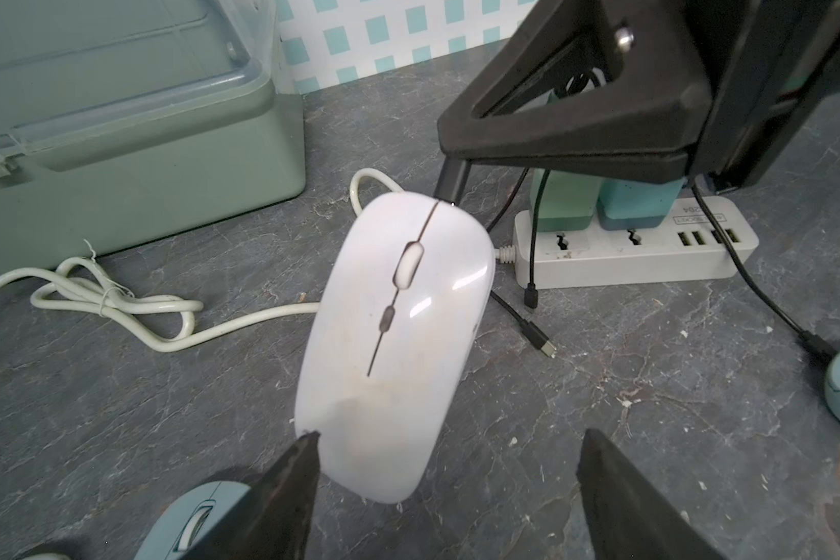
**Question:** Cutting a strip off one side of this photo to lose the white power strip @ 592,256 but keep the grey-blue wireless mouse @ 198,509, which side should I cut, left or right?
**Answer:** right

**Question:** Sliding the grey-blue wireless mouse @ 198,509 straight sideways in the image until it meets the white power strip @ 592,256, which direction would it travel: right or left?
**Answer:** right

